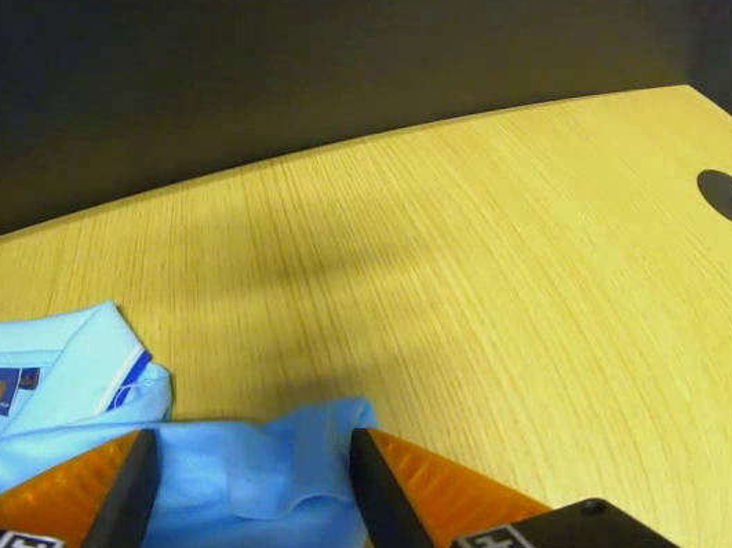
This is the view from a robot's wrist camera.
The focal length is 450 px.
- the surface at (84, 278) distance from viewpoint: 8.0 in
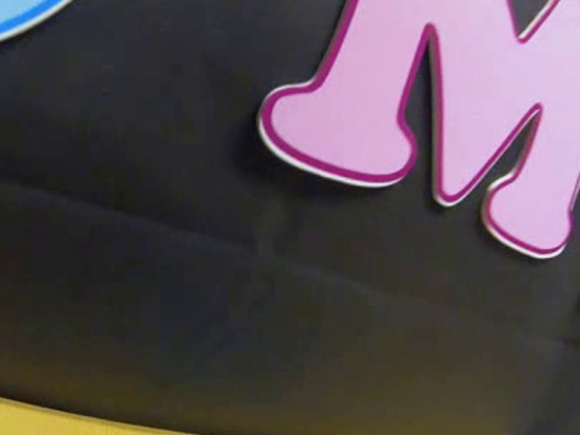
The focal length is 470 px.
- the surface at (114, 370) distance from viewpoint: 13.5 in
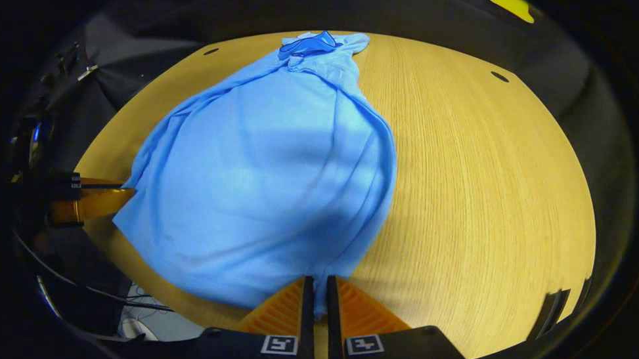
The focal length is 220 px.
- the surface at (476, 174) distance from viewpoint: 6.6 in
